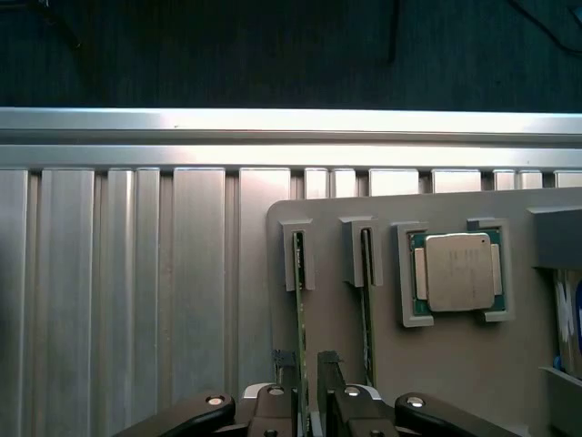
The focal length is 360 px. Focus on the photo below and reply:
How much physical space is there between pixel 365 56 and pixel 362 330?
1078mm

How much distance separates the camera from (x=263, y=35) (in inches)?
42.75

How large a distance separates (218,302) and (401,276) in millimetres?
108

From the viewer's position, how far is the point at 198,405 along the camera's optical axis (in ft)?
0.320

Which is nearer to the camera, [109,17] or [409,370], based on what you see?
[409,370]

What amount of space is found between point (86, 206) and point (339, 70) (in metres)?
1.026

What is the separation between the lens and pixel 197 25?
3.534ft

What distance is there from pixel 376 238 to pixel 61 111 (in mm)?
202

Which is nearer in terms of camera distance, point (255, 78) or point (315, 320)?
point (315, 320)

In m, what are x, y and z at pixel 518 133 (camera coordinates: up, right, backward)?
(0.057, 0.146, -0.226)

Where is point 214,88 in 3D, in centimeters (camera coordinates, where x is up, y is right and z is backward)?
(39.9, -22.7, -106.4)

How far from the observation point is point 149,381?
0.212 m

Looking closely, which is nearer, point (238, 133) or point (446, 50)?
point (238, 133)

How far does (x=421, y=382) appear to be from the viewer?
0.209 metres

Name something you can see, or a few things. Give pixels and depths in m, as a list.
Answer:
- ram (298, 272): 0.190 m
- CPU chip (457, 270): 0.199 m

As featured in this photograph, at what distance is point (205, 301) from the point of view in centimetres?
21.5

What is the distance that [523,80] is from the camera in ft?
3.705

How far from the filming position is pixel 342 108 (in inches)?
42.70
